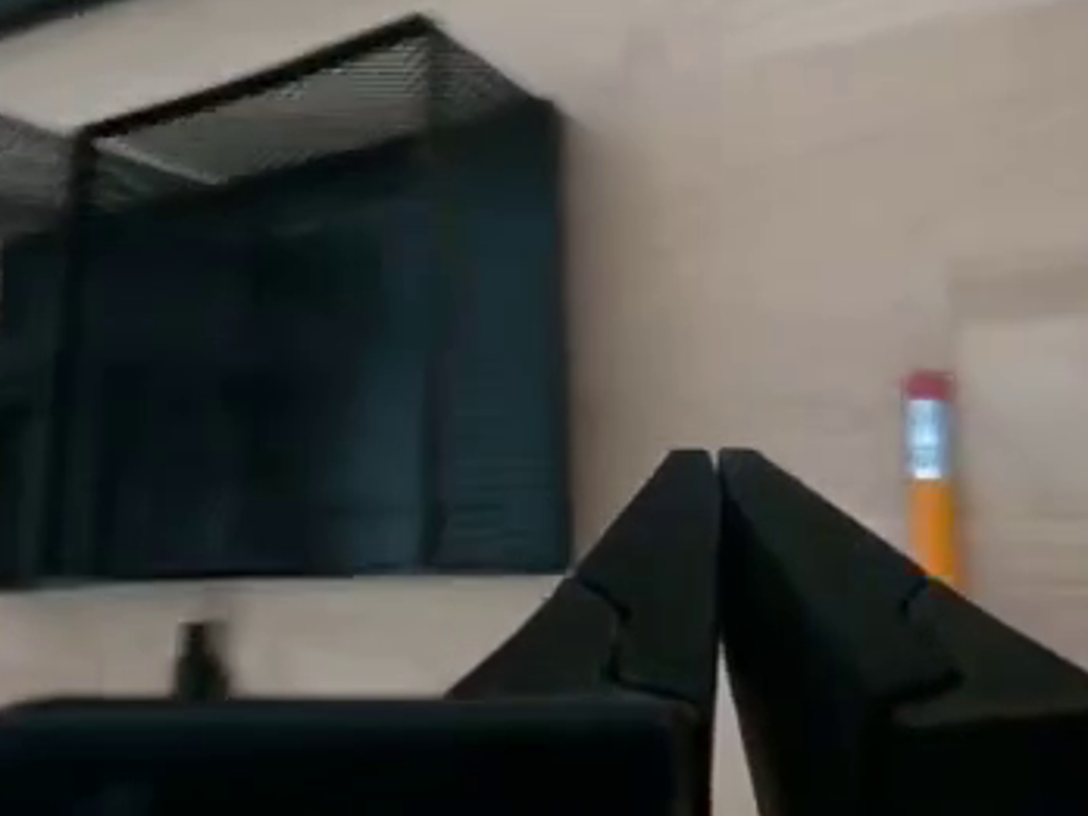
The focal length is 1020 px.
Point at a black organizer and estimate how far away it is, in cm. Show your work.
Location: (286, 408)
Opposite edges: (200, 95), (215, 573)
Span in the image = sqrt((215 - 200)^2 + (573 - 95)^2) = 478 px
Physical span ≈ 11.4 cm
Distance = focal length * physical span / span in the image = 1020 * 11.4 / 478 = 24.3 cm
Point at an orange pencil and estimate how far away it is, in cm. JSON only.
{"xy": [926, 389], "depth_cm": 18.5}
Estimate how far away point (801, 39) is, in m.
0.211
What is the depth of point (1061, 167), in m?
0.182
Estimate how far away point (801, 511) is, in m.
0.087
